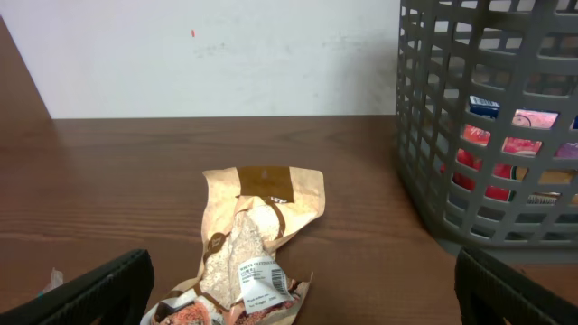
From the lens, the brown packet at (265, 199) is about thirty-four centimetres away.
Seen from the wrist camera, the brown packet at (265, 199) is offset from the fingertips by three centimetres to the left.
